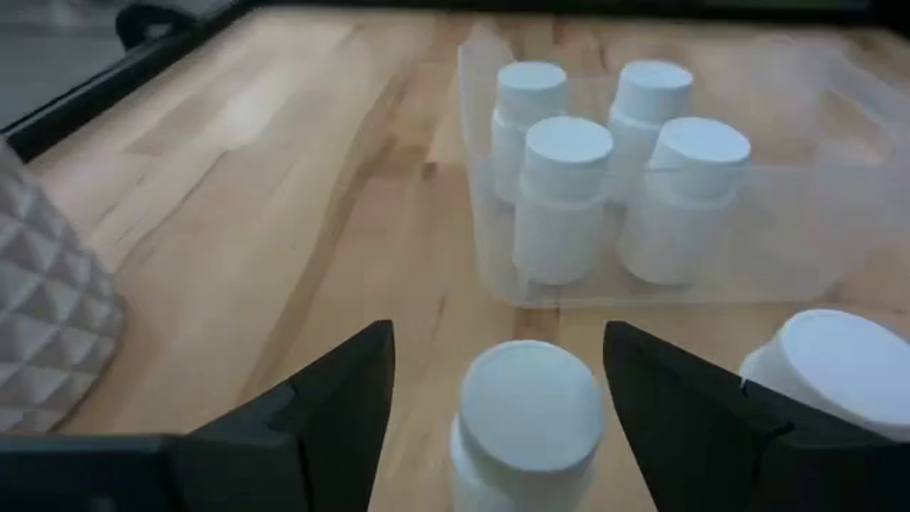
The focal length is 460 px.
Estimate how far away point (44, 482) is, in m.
0.036
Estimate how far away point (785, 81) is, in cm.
43.6
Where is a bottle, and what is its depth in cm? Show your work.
Pixel: (684, 199)
Endpoints: (649, 282), (717, 121)
Size in the image = sqrt((717 - 649)^2 + (282 - 121)^2) = 175 px
Physical size: about 7.9 cm
Depth = focal length * physical size / size in the image = 460 * 7.9 / 175 = 20.8 cm
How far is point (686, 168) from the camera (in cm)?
18.6
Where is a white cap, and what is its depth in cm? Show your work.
Pixel: (532, 396)
Endpoints: (461, 406), (602, 406)
Size in the image = 602 - 461 = 141 px
Physical size: about 3.7 cm
Depth = focal length * physical size / size in the image = 460 * 3.7 / 141 = 12.1 cm
